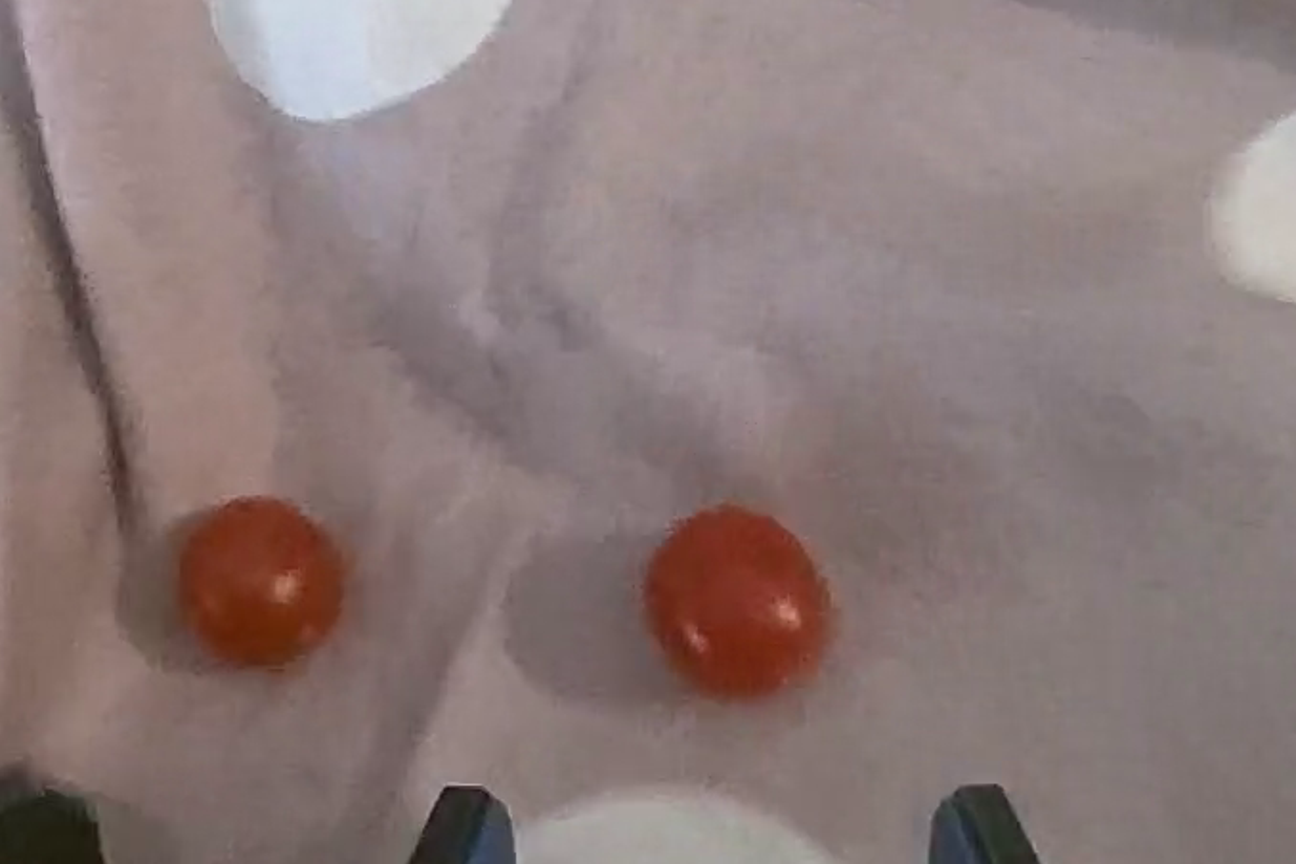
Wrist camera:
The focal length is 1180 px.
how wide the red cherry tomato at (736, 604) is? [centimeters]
Approximately 2.4 centimetres
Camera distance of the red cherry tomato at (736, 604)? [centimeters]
Approximately 16.2 centimetres
